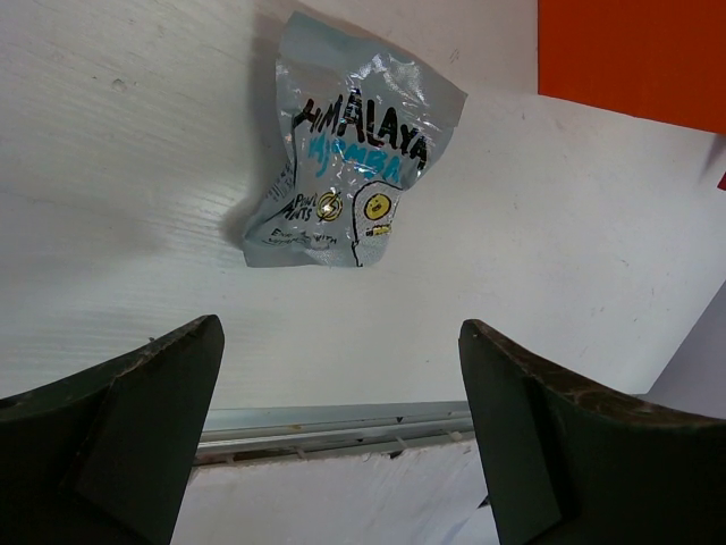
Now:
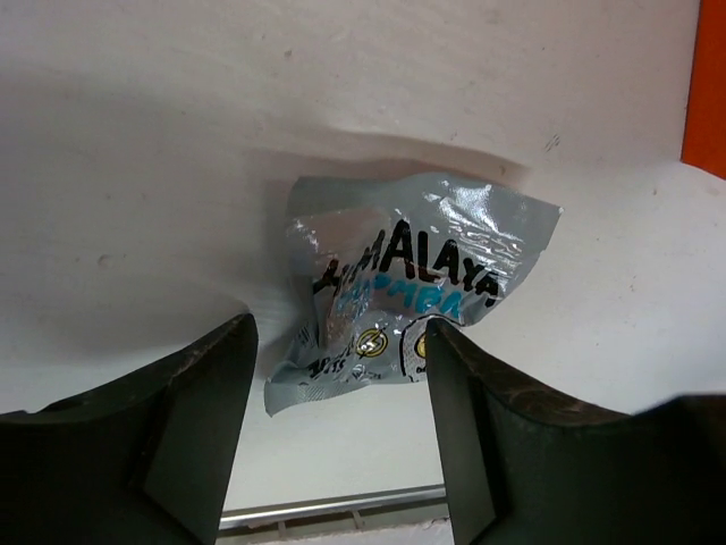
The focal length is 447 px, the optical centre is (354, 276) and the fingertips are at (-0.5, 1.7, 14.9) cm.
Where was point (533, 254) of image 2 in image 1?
[449, 128]
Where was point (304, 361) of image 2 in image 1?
[278, 208]
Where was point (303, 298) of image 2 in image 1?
[283, 136]
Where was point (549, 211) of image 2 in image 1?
[459, 95]
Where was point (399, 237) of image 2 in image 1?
[353, 106]
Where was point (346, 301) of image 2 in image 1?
[314, 149]
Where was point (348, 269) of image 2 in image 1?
[319, 115]
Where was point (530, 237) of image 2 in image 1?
[447, 112]
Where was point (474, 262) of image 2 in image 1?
[409, 128]
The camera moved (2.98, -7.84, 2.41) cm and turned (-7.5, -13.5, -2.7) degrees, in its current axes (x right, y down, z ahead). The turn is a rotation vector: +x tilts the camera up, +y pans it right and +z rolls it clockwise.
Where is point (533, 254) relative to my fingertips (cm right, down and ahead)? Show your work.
Match in image 1: (449, 128)
Lens distortion: small
With the camera's turn undone = (449, 128) rotated by (7.5, 13.5, 2.7) degrees = (586, 51)
Shift in y = 51 − 254 = -203 px
Pixels from centre = 51 − 276 = -225 px
Depth = (focal length × move down − pixels from centre × move ahead) / shift = (447 × (-7.84) − (-225) × 2.41) / (-203) = (-3504.48 − (-542.25)) / (-203) = -2962.23 / (-203) = 14.6 cm
Right of the camera = (x − centre x) × depth / focal length = (533 − 354) × 14.6 / 447 = 5.8 cm
Down from the camera = (y − centre y) × depth / focal length = (254 − 276) × 14.6 / 447 = -0.7 cm
Offset = (right, down, depth) − fingertips = (5.8, -0.7, 14.6) − (-0.5, 1.7, 14.9) = (6.3, -2.4, -0.3) cm
Between the fingers? no
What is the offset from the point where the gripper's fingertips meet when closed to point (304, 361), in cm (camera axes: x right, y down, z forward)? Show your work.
Match in image 1: (278, 208)
Lens distortion: small
With the camera's turn undone = (278, 208) rotated by (7.5, 13.5, 2.7) degrees = (388, 146)
Shift in y = 146 − 361 = -215 px
Pixels from centre = 146 − 276 = -130 px
Depth = (focal length × move down − pixels from centre × move ahead) / shift = (447 × (-7.84) − (-130) × 2.41) / (-215) = (-3504.48 − (-313.3)) / (-215) = -3191.18 / (-215) = 14.8 cm
Right of the camera = (x − centre x) × depth / focal length = (304 − 354) × 14.8 / 447 = -1.7 cm
Down from the camera = (y − centre y) × depth / focal length = (361 − 276) × 14.8 / 447 = 2.8 cm
Offset = (right, down, depth) − fingertips = (-1.7, 2.8, 14.8) − (-0.5, 1.7, 14.9) = (-1.2, 1.1, -0.1) cm
Between the fingers? yes
